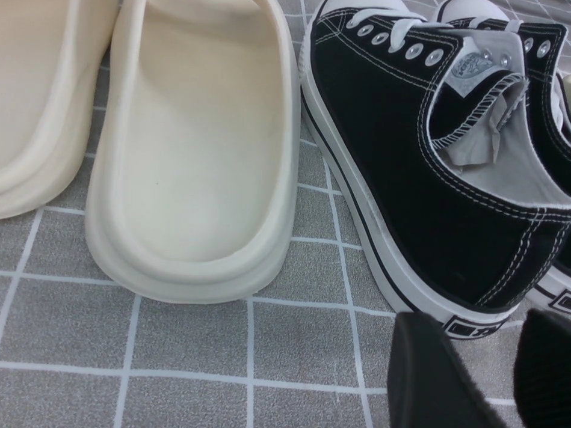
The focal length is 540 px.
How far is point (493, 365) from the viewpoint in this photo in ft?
0.836

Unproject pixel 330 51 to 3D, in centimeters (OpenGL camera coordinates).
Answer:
(2.7, 10.0, -33.7)

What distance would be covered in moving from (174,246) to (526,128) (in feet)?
0.571

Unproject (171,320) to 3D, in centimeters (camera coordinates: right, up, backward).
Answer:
(-4.6, -4.3, -21.9)

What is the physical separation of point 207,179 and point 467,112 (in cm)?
12.9

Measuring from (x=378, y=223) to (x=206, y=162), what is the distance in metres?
0.089

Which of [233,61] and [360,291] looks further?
[233,61]

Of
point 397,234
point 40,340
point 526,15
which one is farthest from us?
point 526,15

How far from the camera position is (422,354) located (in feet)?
0.319

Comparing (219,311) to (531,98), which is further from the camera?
(531,98)

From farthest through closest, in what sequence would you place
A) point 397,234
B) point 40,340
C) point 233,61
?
point 233,61 → point 397,234 → point 40,340

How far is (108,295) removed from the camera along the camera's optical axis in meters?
0.219

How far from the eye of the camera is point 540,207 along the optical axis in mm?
202

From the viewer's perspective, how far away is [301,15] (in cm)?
43.4

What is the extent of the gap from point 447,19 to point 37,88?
11.38 inches

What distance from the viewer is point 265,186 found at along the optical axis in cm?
25.7

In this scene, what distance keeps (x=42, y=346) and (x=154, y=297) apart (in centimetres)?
4.4

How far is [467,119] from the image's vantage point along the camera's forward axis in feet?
0.881

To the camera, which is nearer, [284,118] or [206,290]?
[206,290]

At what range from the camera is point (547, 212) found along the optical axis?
0.660ft

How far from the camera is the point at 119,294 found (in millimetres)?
220

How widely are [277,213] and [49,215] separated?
101 millimetres

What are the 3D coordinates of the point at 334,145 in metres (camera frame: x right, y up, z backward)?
(0.028, 0.039, -0.311)
